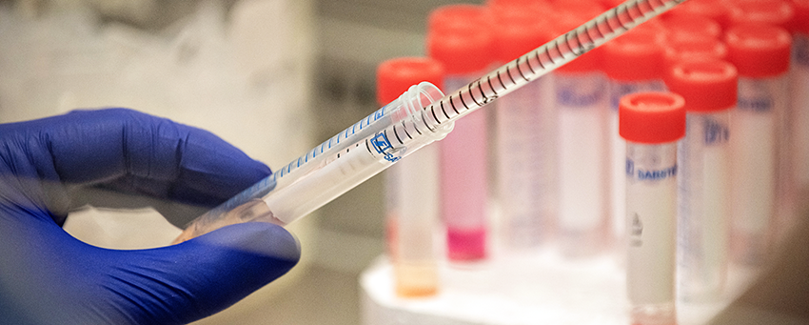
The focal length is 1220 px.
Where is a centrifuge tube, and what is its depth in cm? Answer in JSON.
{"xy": [582, 153], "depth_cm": 37.7}
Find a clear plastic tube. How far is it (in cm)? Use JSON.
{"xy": [704, 177], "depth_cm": 34.3}
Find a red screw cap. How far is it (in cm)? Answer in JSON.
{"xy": [704, 85], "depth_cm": 33.3}
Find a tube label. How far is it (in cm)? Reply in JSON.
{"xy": [651, 221], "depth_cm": 33.1}
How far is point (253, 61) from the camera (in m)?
0.458
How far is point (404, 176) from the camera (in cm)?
37.3
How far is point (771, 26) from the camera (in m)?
0.367
